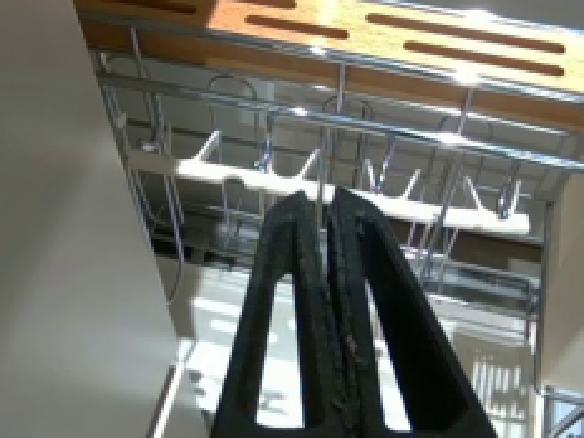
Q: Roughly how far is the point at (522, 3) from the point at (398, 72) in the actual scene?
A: 9.9 inches
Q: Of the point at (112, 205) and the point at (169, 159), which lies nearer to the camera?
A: the point at (112, 205)
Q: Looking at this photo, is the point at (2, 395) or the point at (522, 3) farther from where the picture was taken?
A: the point at (522, 3)
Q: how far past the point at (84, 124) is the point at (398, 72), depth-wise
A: 6.3 inches
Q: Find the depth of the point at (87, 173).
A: 10.5 inches
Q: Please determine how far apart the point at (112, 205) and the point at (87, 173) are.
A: 1.5 inches
